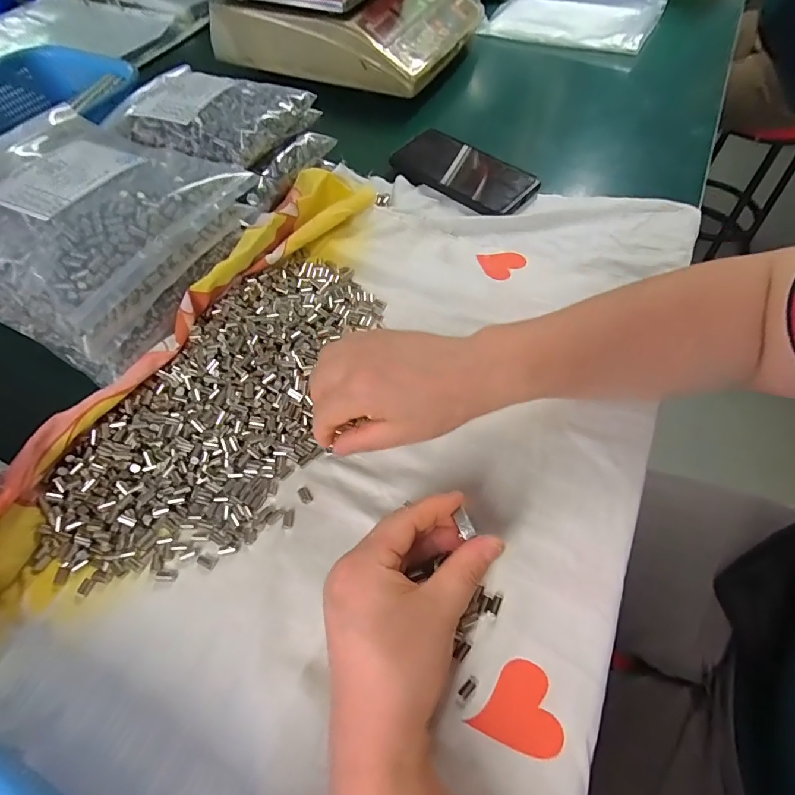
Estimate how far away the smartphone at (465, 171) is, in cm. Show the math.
Edges: (402, 146), (525, 203)
True size parallel to the image plane ≈ 15.2 cm
Size in the image = √((525 - 402)² + (203 - 146)²) = 136 px
Focal length ≈ 450 px
Depth = focal length · true size / size in the image = 450 · 15.2 / 136 = 50.3 cm
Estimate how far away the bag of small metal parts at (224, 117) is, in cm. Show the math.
Edges: (103, 124), (320, 113)
True size parallel to the image plane ≈ 21.4 cm
Size in the image = √((320 - 103)² + (124 - 113)²) = 217 px
Depth = focal length · true size / size in the image = 450 · 21.4 / 217 = 44.4 cm
